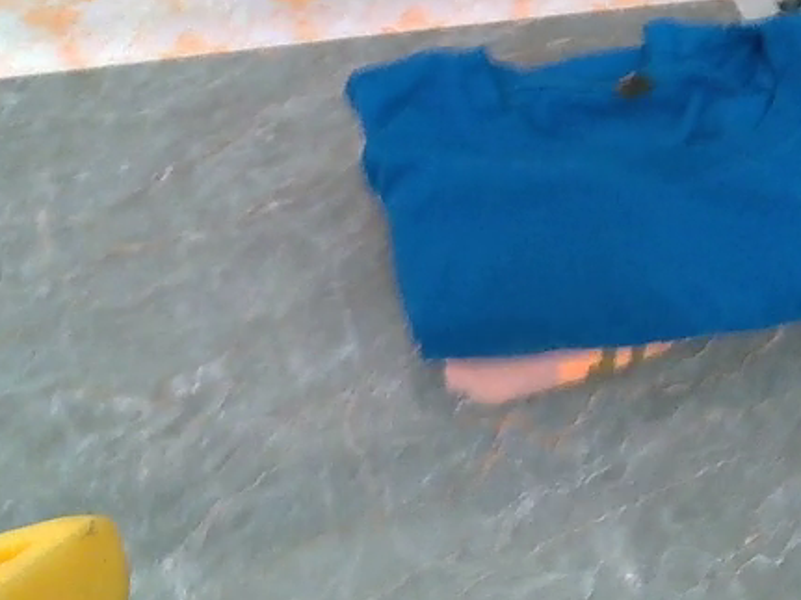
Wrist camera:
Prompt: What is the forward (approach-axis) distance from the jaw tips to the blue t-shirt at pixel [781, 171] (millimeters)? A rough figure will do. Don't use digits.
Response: two hundred twenty-five millimetres

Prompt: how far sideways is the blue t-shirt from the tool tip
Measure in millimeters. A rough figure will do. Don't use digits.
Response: right: one hundred twenty-seven millimetres

